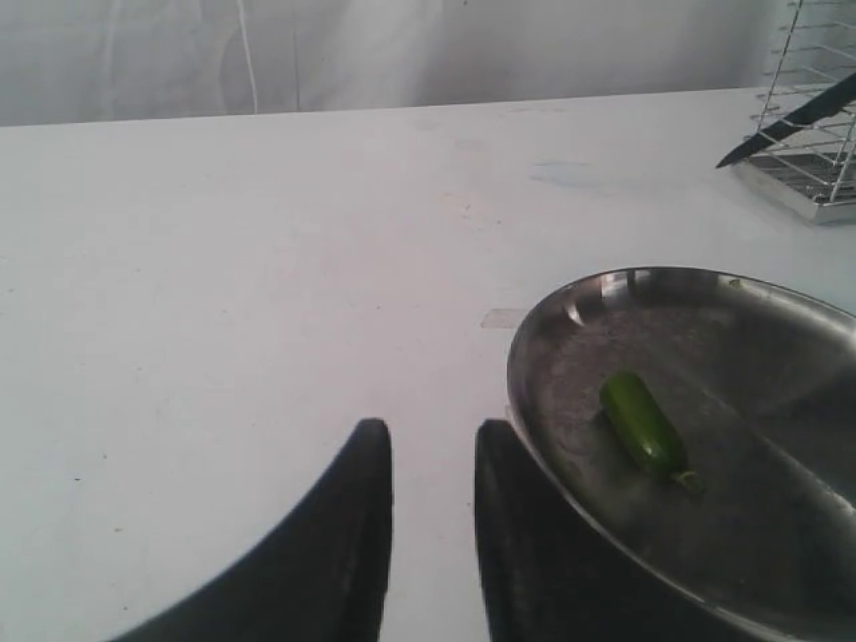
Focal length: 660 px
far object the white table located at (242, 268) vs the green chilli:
The white table.
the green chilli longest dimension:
0.062 m.
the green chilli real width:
0.026 m.
